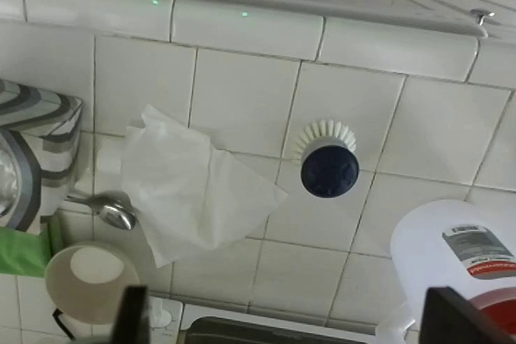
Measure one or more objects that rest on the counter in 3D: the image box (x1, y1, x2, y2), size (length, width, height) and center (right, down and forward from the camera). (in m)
white paper towel: [121, 106, 287, 267]; [0.196, 0.166, 0.032]; [-0.096, 0.039, 0.630] m

